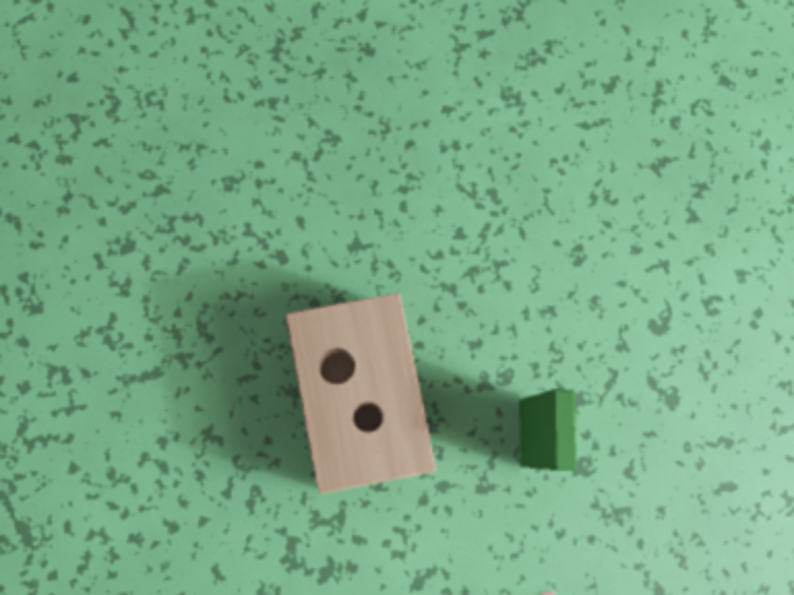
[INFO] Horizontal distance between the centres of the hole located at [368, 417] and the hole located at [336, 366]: 23 mm
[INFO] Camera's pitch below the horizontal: 77 degrees
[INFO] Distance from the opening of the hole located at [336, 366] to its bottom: 14 mm
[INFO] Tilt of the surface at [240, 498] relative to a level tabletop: 0 degrees
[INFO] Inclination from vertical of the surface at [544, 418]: 1 degree
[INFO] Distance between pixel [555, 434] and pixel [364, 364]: 75 mm
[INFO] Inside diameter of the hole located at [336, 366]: 14 mm
